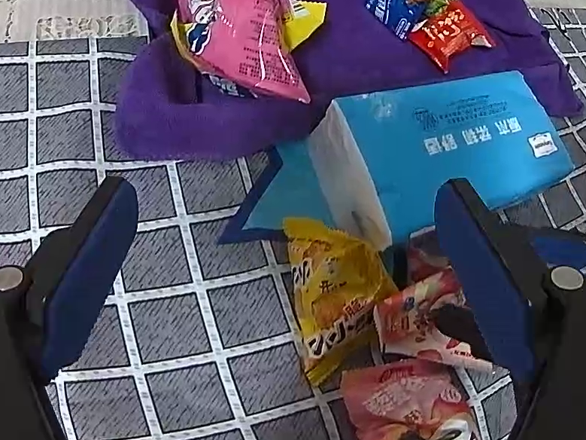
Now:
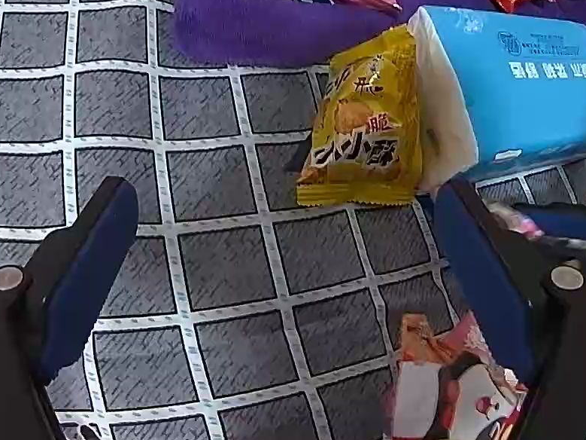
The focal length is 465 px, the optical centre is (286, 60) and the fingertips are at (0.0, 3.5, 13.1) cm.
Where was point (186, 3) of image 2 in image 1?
[121, 109]
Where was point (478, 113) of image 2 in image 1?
[390, 198]
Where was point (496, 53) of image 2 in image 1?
[410, 134]
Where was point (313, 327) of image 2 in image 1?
[246, 375]
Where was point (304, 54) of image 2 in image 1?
[229, 148]
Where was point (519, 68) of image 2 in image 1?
[435, 143]
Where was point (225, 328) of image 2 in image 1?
[170, 377]
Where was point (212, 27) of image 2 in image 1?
[146, 131]
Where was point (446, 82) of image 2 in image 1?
[358, 172]
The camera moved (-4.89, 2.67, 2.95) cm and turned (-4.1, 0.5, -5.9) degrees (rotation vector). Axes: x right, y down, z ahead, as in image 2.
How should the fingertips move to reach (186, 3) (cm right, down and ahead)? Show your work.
In image 1: (121, 109)
Lens distortion: too large to triangulate
Depth: about 22.4 cm
Right of the camera = (x - centre x) * depth / focal length = (186 - 286) * 22.4 / 465 = -4.8 cm
Down from the camera = (y - centre y) * depth / focal length = (3 - 60) * 22.4 / 465 = -2.7 cm
Offset = (right, down, depth) - fingertips = (-4.8, -2.7, 22.4) - (0.0, 3.5, 13.1) = (-4.8, -6.2, 9.3) cm
Between the fingers? no
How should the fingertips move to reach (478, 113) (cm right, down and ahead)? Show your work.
In image 1: (390, 198)
Lens distortion: too large to triangulate
Depth: about 19.8 cm
Right of the camera: about 8.8 cm
Down from the camera: about 2.4 cm
Offset = (right, down, depth) - fingertips = (8.8, 2.4, 19.8) - (0.0, 3.5, 13.1) = (8.8, -1.1, 6.7) cm
Between the fingers? no
